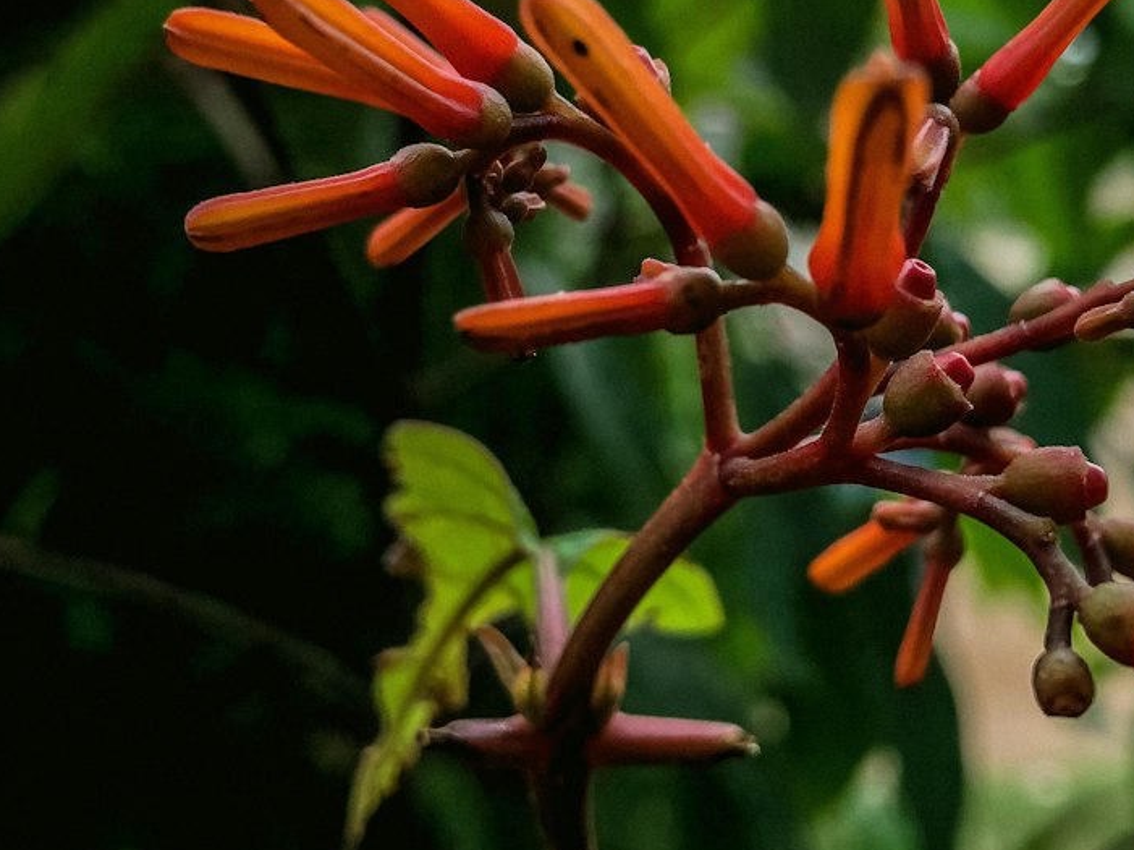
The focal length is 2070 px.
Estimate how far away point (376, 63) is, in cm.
10.6
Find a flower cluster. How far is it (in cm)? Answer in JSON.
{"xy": [850, 284], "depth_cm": 9.9}
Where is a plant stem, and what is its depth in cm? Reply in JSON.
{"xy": [631, 585], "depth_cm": 10.6}
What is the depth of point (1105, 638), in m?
0.10
